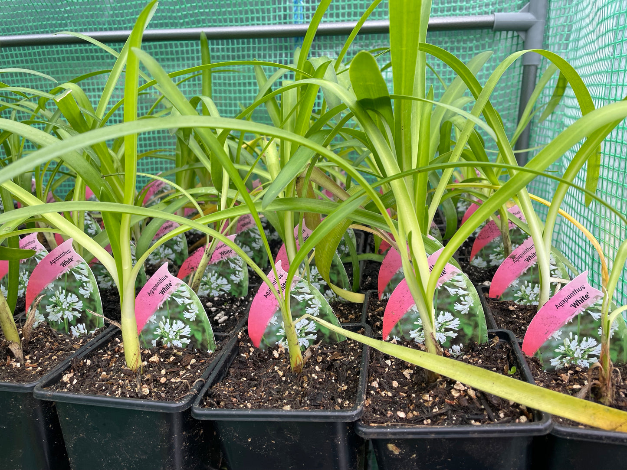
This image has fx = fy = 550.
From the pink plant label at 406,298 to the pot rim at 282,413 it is 10.0 centimeters.
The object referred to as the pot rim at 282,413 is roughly 9.2 centimeters long.
